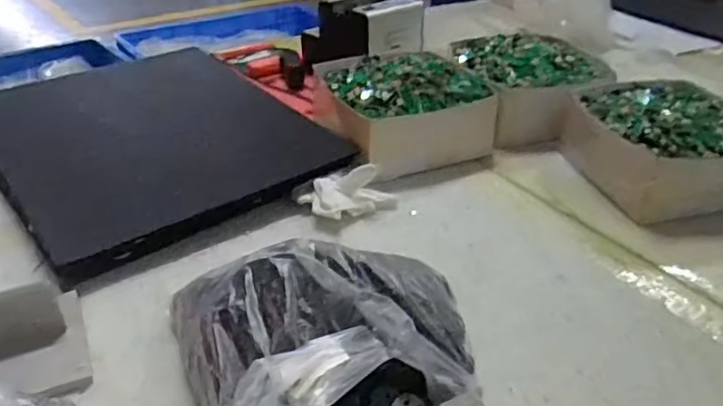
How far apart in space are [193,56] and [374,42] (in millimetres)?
282

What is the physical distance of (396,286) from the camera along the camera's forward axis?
526 millimetres

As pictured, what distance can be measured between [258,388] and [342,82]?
1.754 feet

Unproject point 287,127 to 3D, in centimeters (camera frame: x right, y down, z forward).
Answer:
(-9.8, -10.1, 83.3)

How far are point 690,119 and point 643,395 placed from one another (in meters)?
0.376

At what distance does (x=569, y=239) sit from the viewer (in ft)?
2.345

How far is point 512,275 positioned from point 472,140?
247 mm

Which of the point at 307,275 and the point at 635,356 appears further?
the point at 635,356

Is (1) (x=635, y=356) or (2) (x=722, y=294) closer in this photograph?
(1) (x=635, y=356)

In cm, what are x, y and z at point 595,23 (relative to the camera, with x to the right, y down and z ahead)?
(46.1, -35.5, 120.1)

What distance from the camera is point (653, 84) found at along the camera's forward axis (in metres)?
0.870

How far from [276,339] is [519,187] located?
0.450 metres

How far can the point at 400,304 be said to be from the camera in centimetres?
51.7

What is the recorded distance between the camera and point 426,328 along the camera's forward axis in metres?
0.509

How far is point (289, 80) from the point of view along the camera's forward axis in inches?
41.49

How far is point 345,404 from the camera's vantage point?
1.642 feet

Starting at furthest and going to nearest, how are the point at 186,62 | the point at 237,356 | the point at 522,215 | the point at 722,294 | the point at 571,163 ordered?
the point at 186,62
the point at 571,163
the point at 522,215
the point at 722,294
the point at 237,356

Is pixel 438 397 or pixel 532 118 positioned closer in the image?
pixel 438 397

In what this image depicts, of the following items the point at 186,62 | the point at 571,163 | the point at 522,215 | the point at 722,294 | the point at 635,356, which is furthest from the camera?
the point at 186,62

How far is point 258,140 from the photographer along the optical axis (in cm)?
79.9

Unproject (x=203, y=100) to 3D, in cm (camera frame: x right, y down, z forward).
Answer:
(-21.6, -14.1, 86.9)

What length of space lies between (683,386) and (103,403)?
1.647 ft

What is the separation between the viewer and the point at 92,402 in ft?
1.701
